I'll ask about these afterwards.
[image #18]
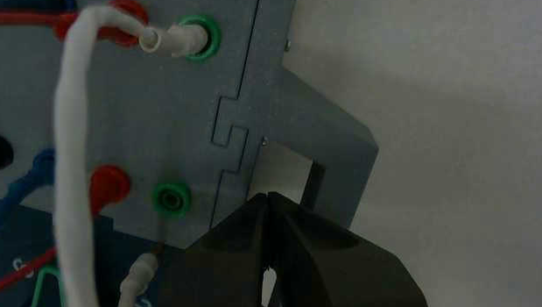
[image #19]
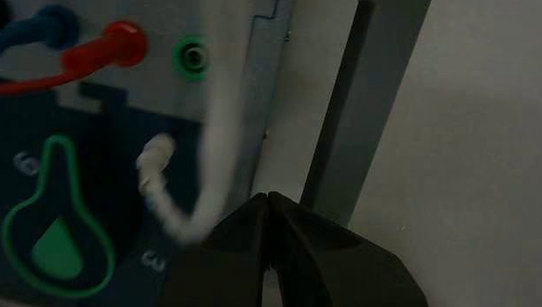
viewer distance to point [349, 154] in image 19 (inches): 4.7
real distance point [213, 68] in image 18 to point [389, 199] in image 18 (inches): 3.0
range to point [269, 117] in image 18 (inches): 4.2
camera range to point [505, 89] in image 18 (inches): 4.5
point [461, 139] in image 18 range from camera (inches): 4.8
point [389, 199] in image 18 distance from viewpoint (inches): 5.2
